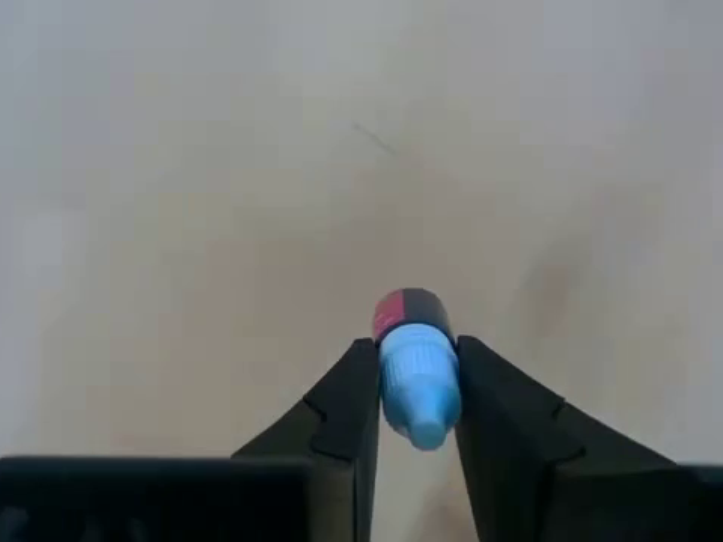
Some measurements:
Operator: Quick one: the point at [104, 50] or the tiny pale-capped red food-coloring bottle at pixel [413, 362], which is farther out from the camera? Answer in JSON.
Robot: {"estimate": "point at [104, 50]"}
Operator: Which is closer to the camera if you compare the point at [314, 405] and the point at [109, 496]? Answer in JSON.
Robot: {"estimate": "point at [109, 496]"}
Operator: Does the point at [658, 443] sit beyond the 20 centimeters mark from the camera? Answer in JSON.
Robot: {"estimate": false}
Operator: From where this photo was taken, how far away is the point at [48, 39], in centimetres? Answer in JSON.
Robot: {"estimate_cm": 14.2}
